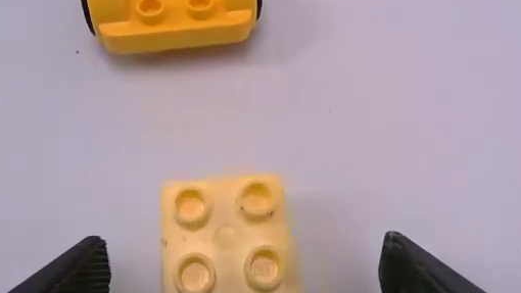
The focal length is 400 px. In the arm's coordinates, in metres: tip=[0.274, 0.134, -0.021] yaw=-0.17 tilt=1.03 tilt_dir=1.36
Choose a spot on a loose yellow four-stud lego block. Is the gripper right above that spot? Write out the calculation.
Loose yellow four-stud lego block: pixel (230, 270)
Spot straight below the gripper: (243, 256)
Gap right in the image: about -0.002 m
Gap up in the image: about -0.003 m
Image right, in the arm's axes = (cos(yaw), sin(yaw)) = (cos(-0.17), sin(-0.17)) = (0.986, -0.169)
Image up, in the arm's axes = (-sin(yaw), cos(yaw)) = (0.169, 0.986)
Move = gap right * image right + gap up * image up = -0.002 * (0.986, -0.169) + (-0.003) * (0.169, 0.986) = (-0.002, -0.003) m
Target = tip + move = (0.274, 0.134) + (-0.002, -0.003) = (0.272, 0.131) m
Distance to move = sqrt((-0.002)^2 + (-0.003)^2) = 0.004 m
Lined up (within 0.02 m)? 0.004 < 0.02, so yes
